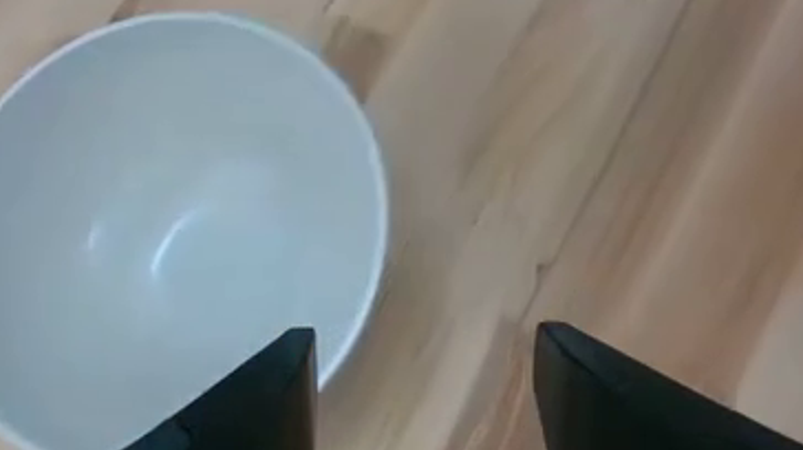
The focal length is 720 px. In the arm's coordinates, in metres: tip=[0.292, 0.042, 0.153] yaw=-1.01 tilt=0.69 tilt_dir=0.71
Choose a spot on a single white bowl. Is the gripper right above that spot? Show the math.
Single white bowl: pixel (162, 248)
Going straight down, the gripper lands at: (441, 427)
Gap right in the image ≈ -0.108 m
Gap up in the image ≈ 0.070 m
Image right, in the arm's axes = (cos(yaw), sin(yaw)) = (cos(-1.01), sin(-1.01)) = (0.532, -0.847)
Image up, in the arm's axes = (-sin(yaw), cos(yaw)) = (0.847, 0.532)
Move = gap right × image right + gap up × image up = -0.108 × (0.532, -0.847) + 0.070 × (0.847, 0.532) = (0.002, 0.129) m
Goal = tip + move = (0.292, 0.042) + (0.002, 0.129) = (0.294, 0.171) m
Distance to move = √(0.002² + 0.129²) = 0.129 m
Lined up (within 0.02 m)? 0.129 ≥ 0.02, so no
